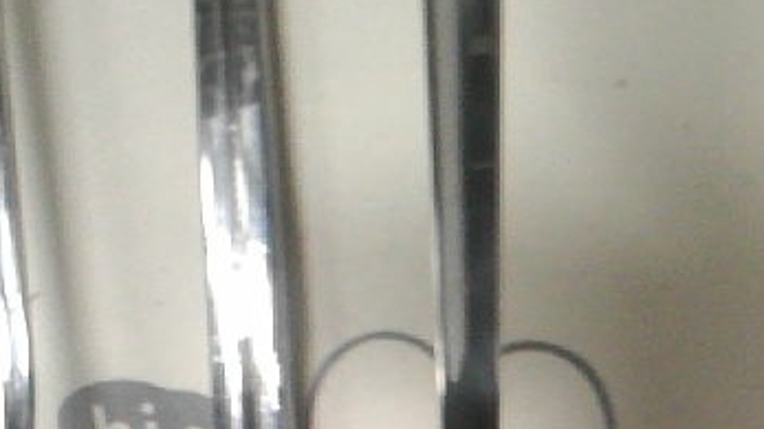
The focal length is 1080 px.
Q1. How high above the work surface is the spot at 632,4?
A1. 0.0 cm

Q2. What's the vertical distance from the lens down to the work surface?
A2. 15.2 cm

